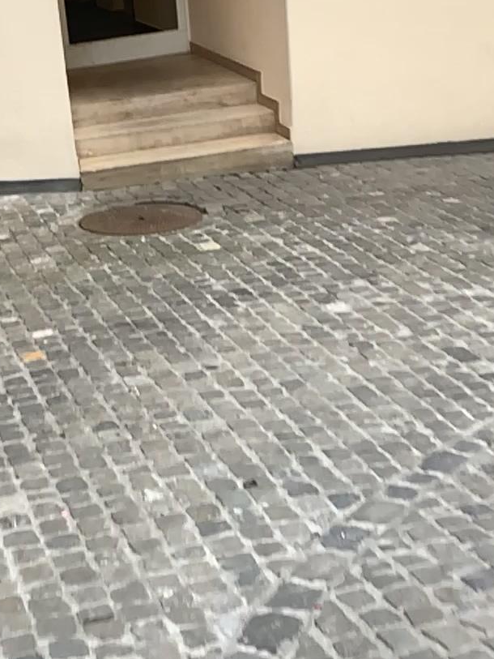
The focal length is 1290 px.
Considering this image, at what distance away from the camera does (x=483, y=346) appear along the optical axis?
16.2ft

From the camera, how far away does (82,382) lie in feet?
15.0

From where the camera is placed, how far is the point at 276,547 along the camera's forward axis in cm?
340

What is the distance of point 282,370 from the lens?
467 cm

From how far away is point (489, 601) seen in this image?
122 inches

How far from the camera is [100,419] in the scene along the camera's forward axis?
14.0 ft

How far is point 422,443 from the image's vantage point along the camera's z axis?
13.3 ft
